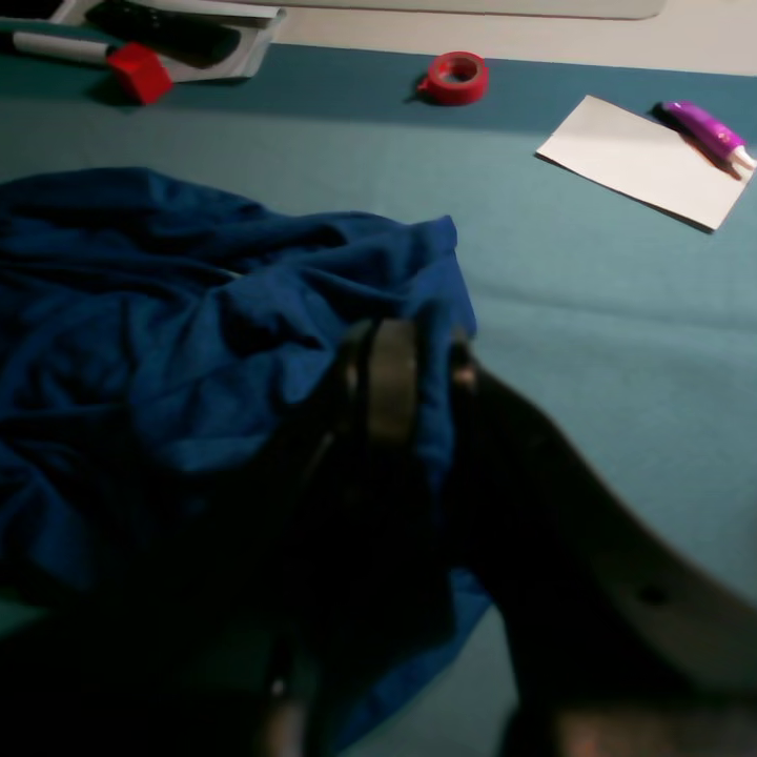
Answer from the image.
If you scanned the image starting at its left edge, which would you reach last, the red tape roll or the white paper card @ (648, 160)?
the white paper card
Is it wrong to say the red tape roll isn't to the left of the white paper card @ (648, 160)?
yes
